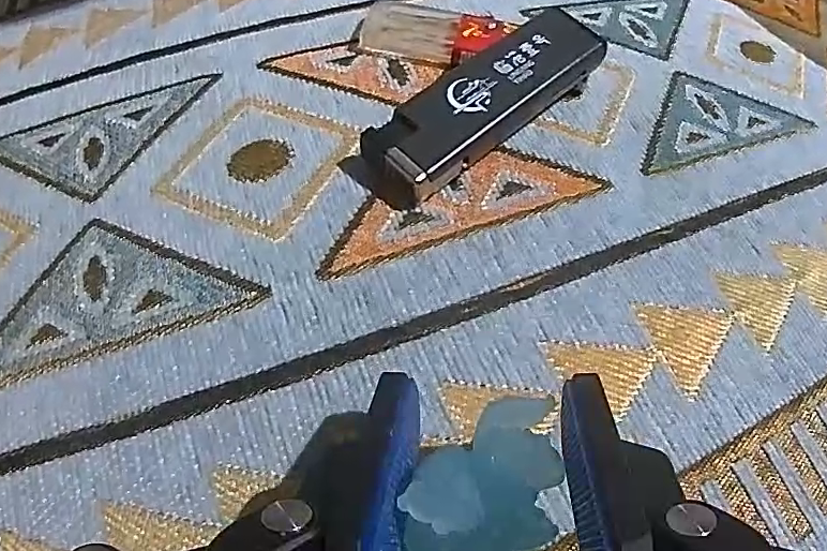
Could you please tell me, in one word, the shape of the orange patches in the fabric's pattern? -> Triangular
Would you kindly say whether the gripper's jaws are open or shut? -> Open, with a gap between
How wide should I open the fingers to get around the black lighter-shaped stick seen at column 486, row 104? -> 2.6 centimetres
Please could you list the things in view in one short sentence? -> I can see a black oblong object with white markings, a clear and red item behind it, a translucent blue-green item, and a gripper's two blue-lined jaws, all over a patterned fabric.
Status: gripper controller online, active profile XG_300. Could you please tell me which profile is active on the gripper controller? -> The active profile is XG_300.
